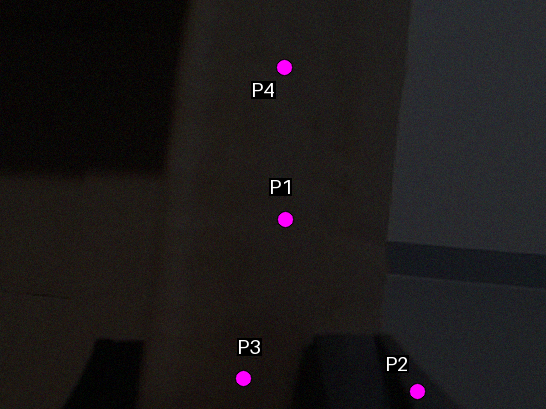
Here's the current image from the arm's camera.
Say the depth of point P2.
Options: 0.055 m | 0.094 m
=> 0.094 m
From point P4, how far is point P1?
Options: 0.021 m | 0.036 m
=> 0.021 m
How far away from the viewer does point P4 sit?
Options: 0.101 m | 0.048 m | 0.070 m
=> 0.101 m
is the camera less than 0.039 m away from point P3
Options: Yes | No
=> No
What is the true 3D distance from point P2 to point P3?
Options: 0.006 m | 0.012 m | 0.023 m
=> 0.023 m
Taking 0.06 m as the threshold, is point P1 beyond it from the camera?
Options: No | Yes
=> Yes
